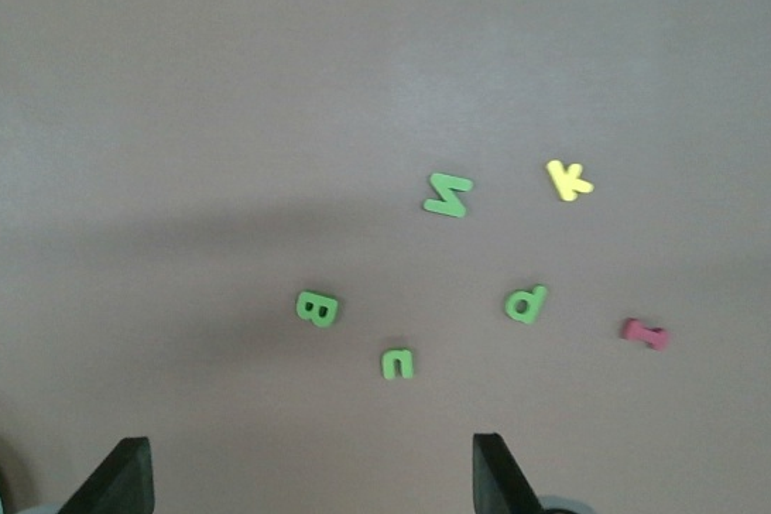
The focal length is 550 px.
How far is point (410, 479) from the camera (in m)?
0.46
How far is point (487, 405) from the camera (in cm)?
44.4
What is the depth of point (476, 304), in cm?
43.2
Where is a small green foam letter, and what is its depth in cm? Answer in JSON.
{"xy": [315, 307], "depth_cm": 43.2}
